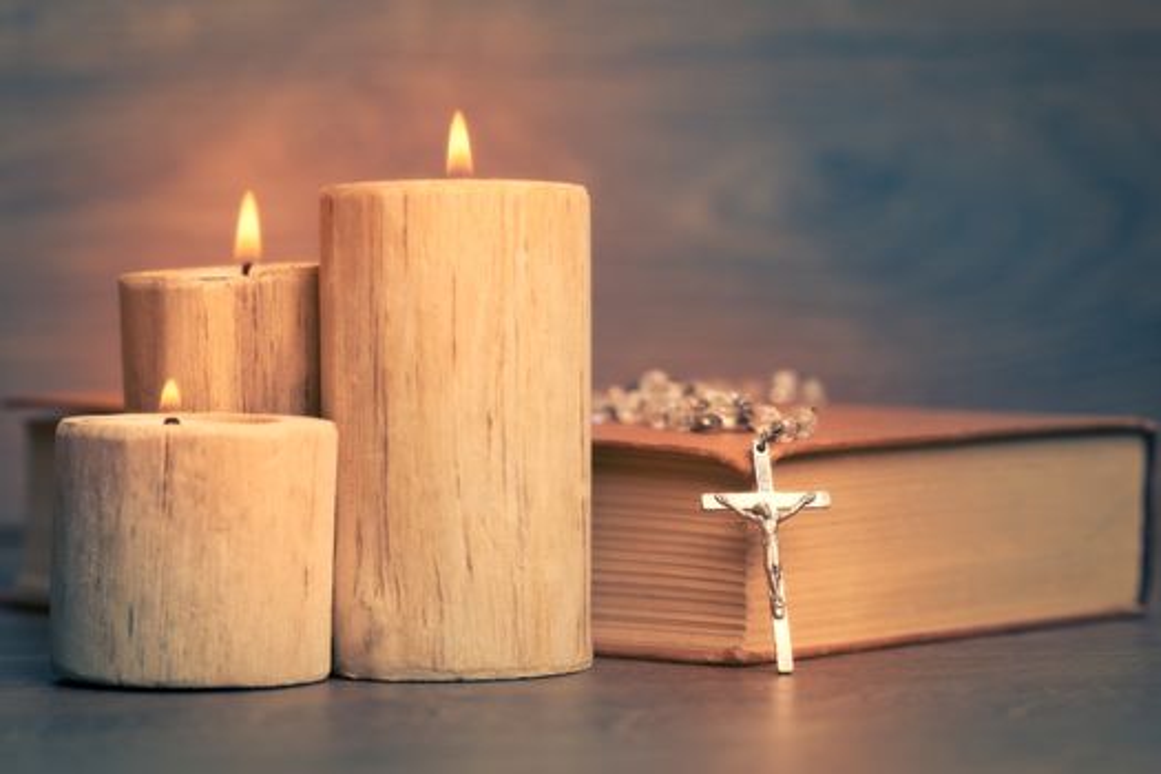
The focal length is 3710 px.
Give me the depth of the silver crucifix at (768, 523). Use a full sentence.
Answer: The distance from the camera to the silver crucifix at (768, 523) is 933 mm.
How much distance separates the camera from the lit candle at (458, 425)? Use a full sentence.
Answer: The lit candle at (458, 425) has a depth from the camera of 917 mm.
Which is farther out, pixel (45, 211) or pixel (155, 562)? Use a full sentence.
Answer: Of pixel (45, 211) and pixel (155, 562), the more distant from the viewpoint is pixel (45, 211).
How far does the closed book at (872, 536) lie from the point of view of this shot? Use a full sentence.
Answer: The camera sees the closed book at (872, 536) at a depth of 981 mm.
Pixel (646, 350) or pixel (458, 613): which one is nearer the camera? Use a full sentence.
Answer: Of pixel (646, 350) and pixel (458, 613), nearest the camera position is pixel (458, 613).
